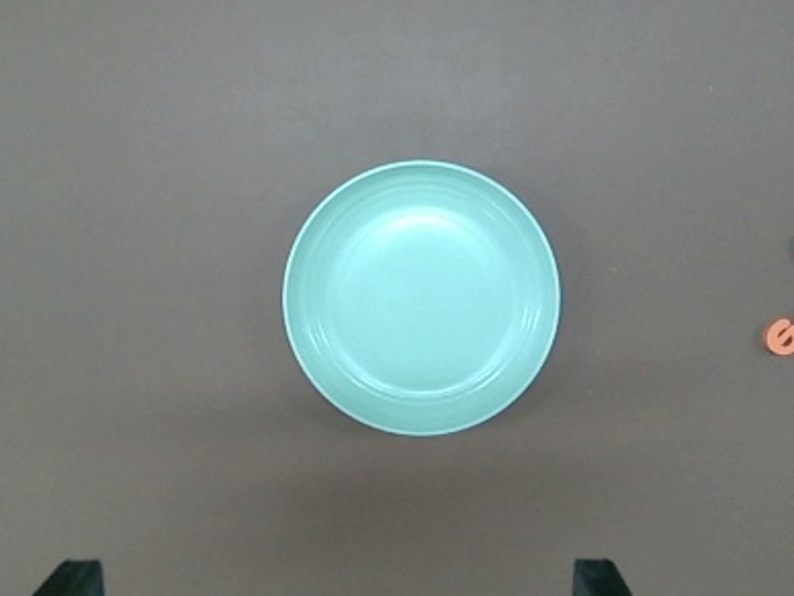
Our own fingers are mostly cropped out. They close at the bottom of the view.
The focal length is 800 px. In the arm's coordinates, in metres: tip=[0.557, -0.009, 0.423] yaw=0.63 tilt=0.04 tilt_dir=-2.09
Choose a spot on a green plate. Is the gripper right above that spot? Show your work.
Green plate: pixel (422, 298)
Where the gripper would land: (400, 301)
Gap right in the picture: about 0.017 m
Gap up in the picture: about 0.003 m
Picture right, in the arm's axes = (cos(yaw), sin(yaw)) = (cos(0.63), sin(0.63)) = (0.808, 0.589)
Picture up, in the arm's axes = (-sin(yaw), cos(yaw)) = (-0.589, 0.808)
Move = gap right * picture right + gap up * picture up = 0.017 * (0.808, 0.589) + 0.003 * (-0.589, 0.808) = (0.012, 0.012) m
Target = tip + move = (0.557, -0.009) + (0.012, 0.012) = (0.569, 0.003) m
Length of the move = sqrt(0.012^2 + 0.012^2) = 0.017 m
Lined up (within 0.02 m)? 0.017 < 0.02, so yes
